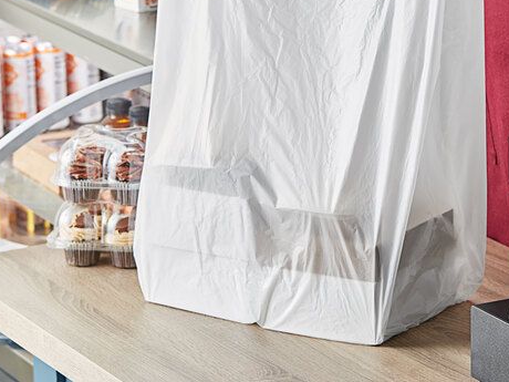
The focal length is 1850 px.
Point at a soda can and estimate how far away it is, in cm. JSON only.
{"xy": [19, 83], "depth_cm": 370.0}
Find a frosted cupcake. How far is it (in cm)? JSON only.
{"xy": [121, 238], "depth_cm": 225.8}
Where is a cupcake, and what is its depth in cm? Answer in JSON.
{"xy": [81, 234], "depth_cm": 226.3}
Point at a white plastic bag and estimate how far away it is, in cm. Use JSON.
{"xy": [317, 88], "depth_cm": 209.1}
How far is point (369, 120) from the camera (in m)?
2.061
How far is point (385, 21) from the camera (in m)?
2.050
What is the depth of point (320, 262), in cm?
208.1
